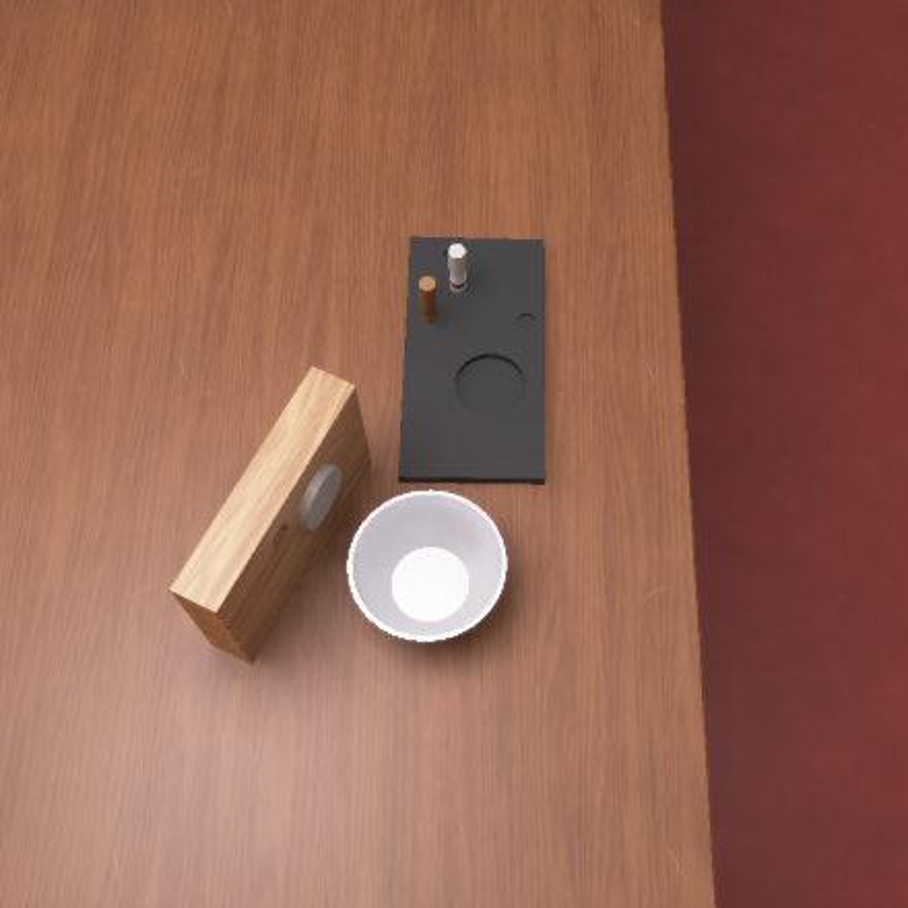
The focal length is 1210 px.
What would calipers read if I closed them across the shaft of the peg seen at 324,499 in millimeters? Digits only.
44
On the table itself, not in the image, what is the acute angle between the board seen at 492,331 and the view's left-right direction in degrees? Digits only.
88
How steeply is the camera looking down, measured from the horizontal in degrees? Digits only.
66
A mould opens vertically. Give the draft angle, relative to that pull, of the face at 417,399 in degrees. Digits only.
90
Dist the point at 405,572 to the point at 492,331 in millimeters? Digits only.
197
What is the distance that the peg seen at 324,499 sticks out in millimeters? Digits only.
7
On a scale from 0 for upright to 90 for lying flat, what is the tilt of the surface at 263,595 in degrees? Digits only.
0
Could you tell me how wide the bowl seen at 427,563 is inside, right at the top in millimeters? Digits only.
98
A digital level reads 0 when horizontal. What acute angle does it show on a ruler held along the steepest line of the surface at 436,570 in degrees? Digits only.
0
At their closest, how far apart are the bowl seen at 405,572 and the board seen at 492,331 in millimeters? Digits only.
36
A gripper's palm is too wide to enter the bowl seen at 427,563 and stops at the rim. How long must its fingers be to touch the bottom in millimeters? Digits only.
42
